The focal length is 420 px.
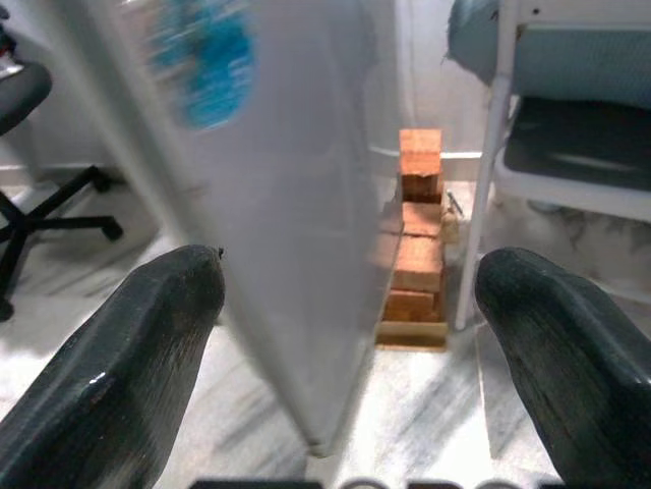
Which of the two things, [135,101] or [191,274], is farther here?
[135,101]

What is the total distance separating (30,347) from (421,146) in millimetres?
1097

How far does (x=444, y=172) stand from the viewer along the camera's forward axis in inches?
45.59

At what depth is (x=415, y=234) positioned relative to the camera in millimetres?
836

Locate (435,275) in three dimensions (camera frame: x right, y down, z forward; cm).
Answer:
(20.5, 5.7, 77.9)

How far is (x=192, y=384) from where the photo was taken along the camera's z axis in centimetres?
9.1

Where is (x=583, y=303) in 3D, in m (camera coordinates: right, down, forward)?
(0.043, 0.010, 0.068)

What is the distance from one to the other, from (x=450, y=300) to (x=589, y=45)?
0.566m

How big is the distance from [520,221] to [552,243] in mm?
93

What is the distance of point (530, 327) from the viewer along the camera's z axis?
79 mm

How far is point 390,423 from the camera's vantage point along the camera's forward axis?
30.60 inches

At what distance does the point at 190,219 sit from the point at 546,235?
914 millimetres

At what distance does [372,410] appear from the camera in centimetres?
79.9

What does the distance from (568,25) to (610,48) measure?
8.4 cm

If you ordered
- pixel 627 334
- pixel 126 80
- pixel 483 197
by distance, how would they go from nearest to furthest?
pixel 627 334, pixel 126 80, pixel 483 197

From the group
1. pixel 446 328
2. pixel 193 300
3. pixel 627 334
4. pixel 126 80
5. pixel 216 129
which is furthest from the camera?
pixel 446 328

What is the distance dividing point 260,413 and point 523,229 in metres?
0.717

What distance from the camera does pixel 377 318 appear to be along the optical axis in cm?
71.7

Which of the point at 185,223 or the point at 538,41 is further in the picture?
the point at 538,41

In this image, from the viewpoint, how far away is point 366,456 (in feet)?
2.433

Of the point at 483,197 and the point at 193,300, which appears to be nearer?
the point at 193,300

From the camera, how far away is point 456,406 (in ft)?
2.557

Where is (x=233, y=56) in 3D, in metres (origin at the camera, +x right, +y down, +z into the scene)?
(-0.056, -0.112, 0.243)
